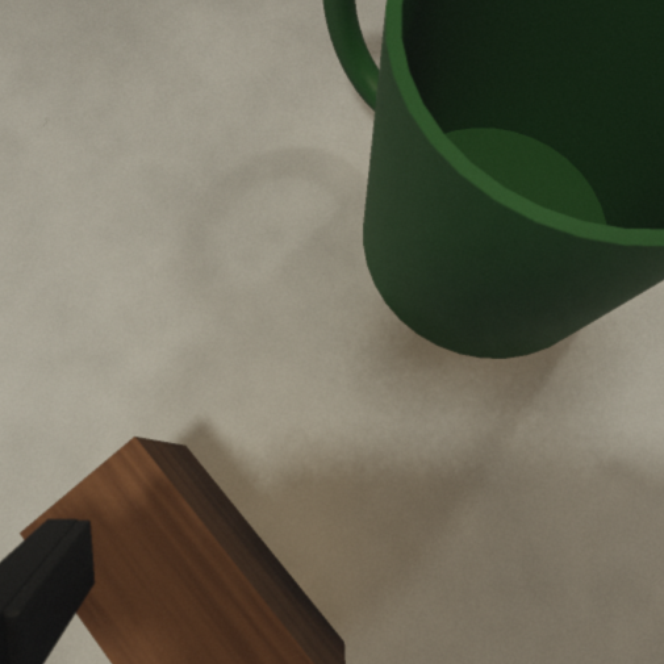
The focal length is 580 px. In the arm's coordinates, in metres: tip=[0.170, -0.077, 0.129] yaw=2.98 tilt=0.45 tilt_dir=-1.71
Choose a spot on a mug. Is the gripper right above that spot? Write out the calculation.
Mug: pixel (571, 130)
Spot straight below the gripper: (365, 516)
Offset right in the picture ~ 0.069 m
Offset up in the picture ~ 0.126 m
Picture right, in the arm's axes = (cos(yaw), sin(yaw)) = (cos(2.98), sin(2.98)) = (-0.987, 0.161)
Picture up, in the arm's axes = (-sin(yaw), cos(yaw)) = (-0.161, -0.987)
Move = offset right * picture right + offset up * picture up = 0.069 * (-0.987, 0.161) + 0.126 * (-0.161, -0.987) = (-0.088, -0.113) m
Target = tip + move = (0.170, -0.077) + (-0.088, -0.113) = (0.082, -0.190) m
Distance to move = sqrt((-0.088)**2 + (-0.113)**2) = 0.143 m
Lined up (within 0.02 m)? 0.143 >= 0.02, so no
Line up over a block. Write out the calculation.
Block: pixel (186, 572)
Spot straight below the gripper: (365, 516)
Offset right in the picture ~ -0.042 m
Offset up in the picture ~ -0.009 m
Picture right, in the arm's axes = (cos(yaw), sin(yaw)) = (cos(2.98), sin(2.98)) = (-0.987, 0.161)
Picture up, in the arm's axes = (-sin(yaw), cos(yaw)) = (-0.161, -0.987)
Move = offset right * picture right + offset up * picture up = -0.042 * (-0.987, 0.161) + (-0.009) * (-0.161, -0.987) = (0.043, 0.002) m
Target = tip + move = (0.170, -0.077) + (0.043, 0.002) = (0.213, -0.075) m
Distance to move = sqrt(0.043**2 + 0.002**2) = 0.043 m
Lined up already (within 0.02 m)? 0.043 >= 0.02, so no
